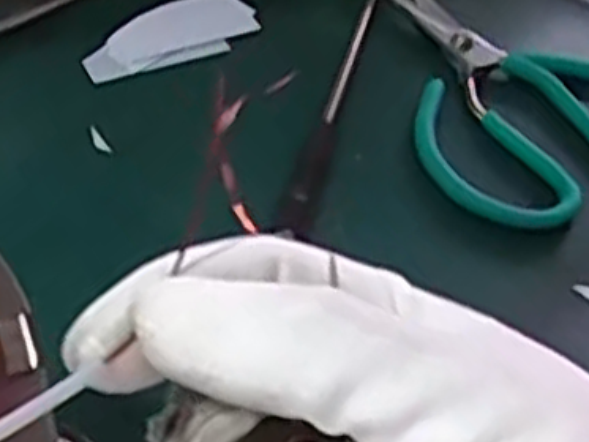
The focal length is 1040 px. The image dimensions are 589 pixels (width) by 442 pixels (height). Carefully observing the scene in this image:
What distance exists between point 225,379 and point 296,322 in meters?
0.01

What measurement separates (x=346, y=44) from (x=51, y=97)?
14.9 centimetres

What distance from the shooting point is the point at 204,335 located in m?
0.17

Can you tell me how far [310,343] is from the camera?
0.17 metres

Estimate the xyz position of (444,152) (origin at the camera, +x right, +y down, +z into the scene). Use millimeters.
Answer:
(67, -31, 466)

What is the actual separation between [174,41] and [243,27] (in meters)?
0.04

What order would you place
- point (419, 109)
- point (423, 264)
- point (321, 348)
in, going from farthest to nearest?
point (419, 109) > point (423, 264) > point (321, 348)

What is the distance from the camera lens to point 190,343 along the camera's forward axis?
0.17m

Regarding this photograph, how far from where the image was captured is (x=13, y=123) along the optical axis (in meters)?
0.48

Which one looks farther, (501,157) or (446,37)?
(446,37)

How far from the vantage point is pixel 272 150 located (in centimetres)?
43.2

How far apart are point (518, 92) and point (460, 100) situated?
0.03 m

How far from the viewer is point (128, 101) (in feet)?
1.58

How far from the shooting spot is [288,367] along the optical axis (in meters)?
0.17

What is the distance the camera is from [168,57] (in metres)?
0.51

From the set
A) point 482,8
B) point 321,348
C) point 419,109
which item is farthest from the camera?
point 482,8

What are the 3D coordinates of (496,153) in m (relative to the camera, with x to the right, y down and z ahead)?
(0.092, -0.030, 0.470)

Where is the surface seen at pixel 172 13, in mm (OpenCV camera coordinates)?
(-62, -105, 529)

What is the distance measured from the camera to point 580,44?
22.30 inches

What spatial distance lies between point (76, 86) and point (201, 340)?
1.117ft

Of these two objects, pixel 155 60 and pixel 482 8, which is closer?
pixel 155 60

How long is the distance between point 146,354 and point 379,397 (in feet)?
0.13

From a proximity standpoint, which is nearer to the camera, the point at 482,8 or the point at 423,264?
the point at 423,264
